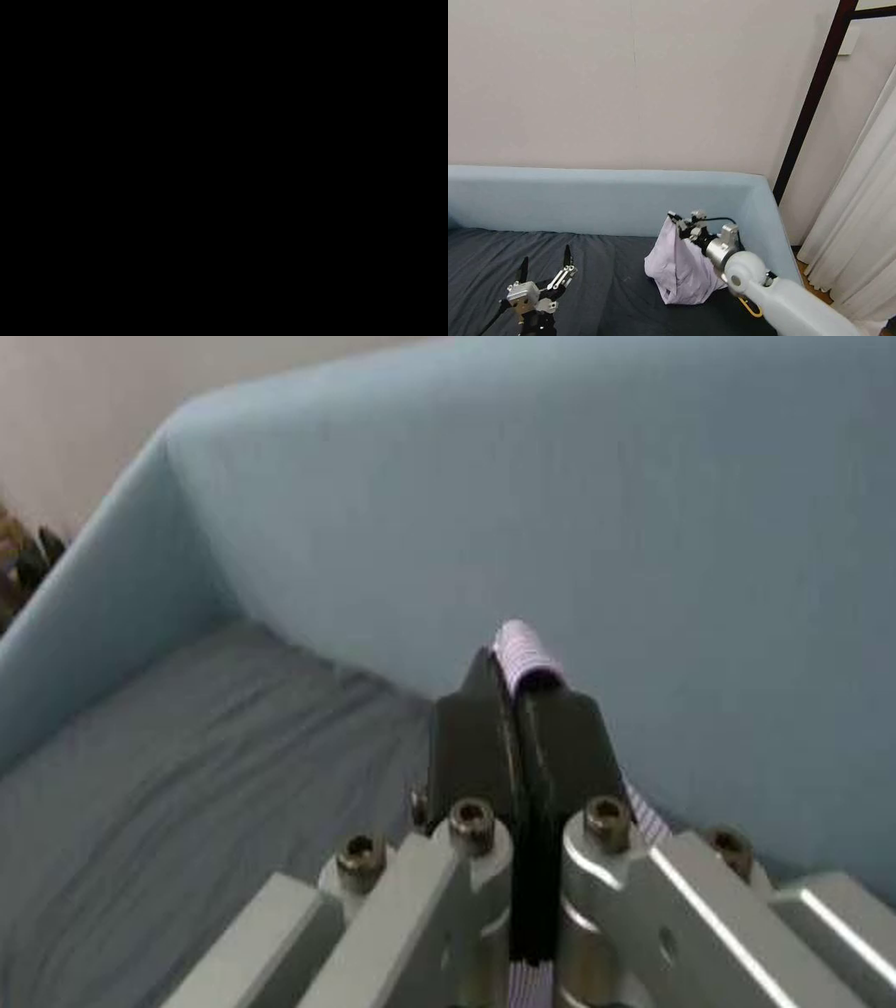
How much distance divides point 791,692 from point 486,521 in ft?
1.10

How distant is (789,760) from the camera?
19.23 inches

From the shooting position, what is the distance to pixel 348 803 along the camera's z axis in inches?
26.88

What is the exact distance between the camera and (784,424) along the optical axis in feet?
1.30

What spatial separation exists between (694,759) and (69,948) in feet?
2.31

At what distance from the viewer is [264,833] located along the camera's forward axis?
67.2 centimetres

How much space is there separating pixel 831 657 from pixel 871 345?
0.17m

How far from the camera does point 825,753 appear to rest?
464mm

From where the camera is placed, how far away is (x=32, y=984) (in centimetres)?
59.6

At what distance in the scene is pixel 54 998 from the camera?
0.57 meters

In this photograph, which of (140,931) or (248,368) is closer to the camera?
(140,931)

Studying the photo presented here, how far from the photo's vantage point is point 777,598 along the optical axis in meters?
0.44

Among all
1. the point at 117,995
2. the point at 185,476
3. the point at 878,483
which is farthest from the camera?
the point at 185,476

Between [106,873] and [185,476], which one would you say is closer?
[106,873]

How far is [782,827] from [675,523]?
0.800 feet

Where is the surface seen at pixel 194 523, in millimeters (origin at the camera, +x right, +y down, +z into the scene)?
(-571, -250, 1245)

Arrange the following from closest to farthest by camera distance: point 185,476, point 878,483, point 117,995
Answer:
1. point 878,483
2. point 117,995
3. point 185,476

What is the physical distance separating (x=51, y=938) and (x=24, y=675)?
550 mm

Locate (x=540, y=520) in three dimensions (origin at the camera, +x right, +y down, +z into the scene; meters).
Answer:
(0.097, -0.119, 0.582)

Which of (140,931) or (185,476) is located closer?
(140,931)

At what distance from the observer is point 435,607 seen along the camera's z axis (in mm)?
772

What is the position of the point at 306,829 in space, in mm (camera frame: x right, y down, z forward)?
(-171, 142, 663)

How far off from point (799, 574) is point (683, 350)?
160 millimetres
